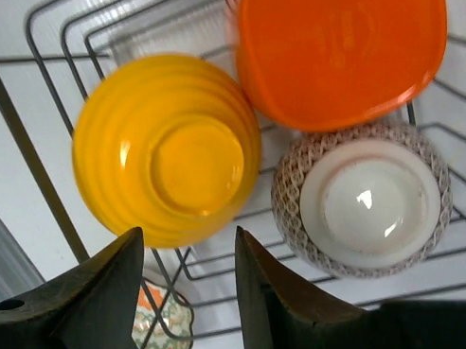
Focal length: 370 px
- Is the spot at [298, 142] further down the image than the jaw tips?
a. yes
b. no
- b. no
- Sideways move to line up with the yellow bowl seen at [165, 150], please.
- 0.014 metres to the left
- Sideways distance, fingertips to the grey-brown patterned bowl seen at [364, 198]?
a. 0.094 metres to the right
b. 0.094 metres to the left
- a. 0.094 metres to the right
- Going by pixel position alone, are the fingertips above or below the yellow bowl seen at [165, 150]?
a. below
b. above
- a. below
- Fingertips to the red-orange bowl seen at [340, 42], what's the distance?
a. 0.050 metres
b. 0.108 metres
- b. 0.108 metres
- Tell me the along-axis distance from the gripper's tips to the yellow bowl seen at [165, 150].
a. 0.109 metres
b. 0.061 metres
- b. 0.061 metres
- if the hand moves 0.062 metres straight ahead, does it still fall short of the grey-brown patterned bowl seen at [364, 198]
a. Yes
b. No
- b. No
